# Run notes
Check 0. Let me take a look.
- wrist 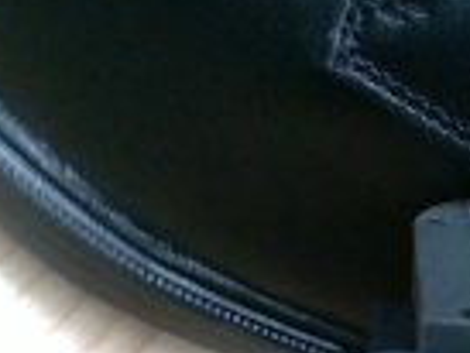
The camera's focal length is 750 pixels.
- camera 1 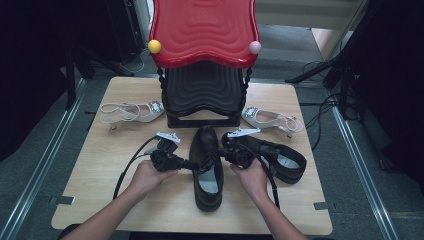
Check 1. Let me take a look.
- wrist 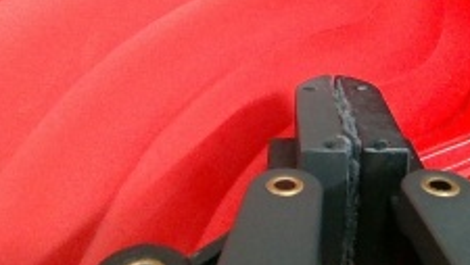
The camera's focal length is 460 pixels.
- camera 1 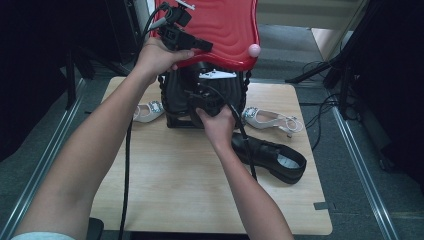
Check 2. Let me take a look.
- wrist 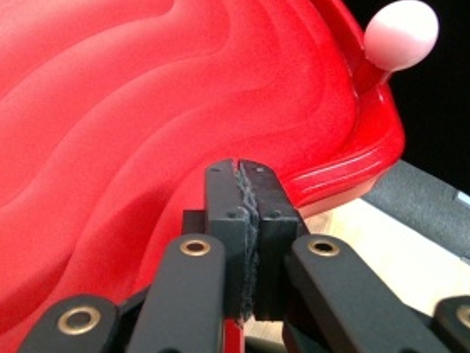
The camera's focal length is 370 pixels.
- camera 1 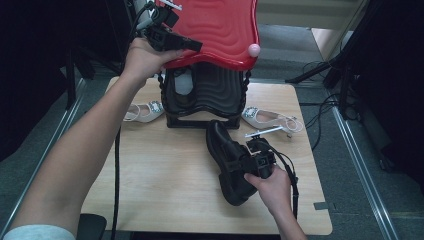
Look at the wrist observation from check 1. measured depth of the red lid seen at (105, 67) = 3.7 inches.
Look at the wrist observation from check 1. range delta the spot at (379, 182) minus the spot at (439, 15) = -2.8 inches.
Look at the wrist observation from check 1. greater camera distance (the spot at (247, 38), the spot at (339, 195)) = The spot at (247, 38).
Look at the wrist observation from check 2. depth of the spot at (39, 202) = 3.7 inches.
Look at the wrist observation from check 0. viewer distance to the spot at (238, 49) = 3.9 inches.
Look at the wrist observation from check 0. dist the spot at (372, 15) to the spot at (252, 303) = 1.9 inches.
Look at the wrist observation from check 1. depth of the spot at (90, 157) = 3.5 inches.
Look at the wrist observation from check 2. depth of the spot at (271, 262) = 3.3 inches.
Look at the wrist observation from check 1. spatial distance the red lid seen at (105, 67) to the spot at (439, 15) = 4.5 inches.
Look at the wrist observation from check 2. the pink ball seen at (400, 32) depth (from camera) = 6.9 inches.
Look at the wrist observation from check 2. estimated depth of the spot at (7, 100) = 3.8 inches.
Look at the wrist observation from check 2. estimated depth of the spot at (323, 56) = 7.7 inches.
